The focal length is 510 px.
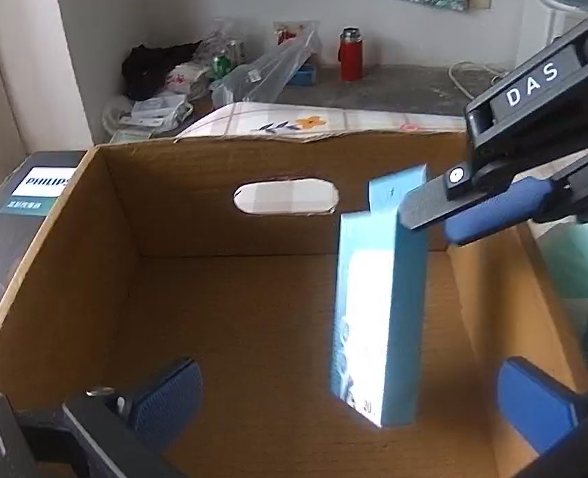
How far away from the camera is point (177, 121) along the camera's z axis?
5.274ft

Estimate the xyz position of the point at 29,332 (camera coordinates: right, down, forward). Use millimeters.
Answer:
(-149, 51, 258)

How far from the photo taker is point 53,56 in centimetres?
133.2

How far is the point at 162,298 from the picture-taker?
38.6cm

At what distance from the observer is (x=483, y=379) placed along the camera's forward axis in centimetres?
29.4

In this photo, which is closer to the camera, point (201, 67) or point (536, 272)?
point (536, 272)

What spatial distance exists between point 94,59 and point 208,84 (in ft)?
1.340

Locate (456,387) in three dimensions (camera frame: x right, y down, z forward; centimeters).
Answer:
(10.0, 9.3, 30.1)

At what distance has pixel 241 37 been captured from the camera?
1.820 metres

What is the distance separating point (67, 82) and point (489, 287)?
1.441 m

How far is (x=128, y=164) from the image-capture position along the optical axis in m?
0.356

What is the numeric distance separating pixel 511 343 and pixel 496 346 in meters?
0.023

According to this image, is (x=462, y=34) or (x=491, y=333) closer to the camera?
(x=491, y=333)

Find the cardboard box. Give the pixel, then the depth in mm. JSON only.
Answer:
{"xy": [270, 318], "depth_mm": 366}

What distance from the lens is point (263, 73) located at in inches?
62.31

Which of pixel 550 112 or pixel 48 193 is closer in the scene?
pixel 550 112

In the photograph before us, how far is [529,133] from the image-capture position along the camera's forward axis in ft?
0.417

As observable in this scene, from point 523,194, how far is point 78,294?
0.271m
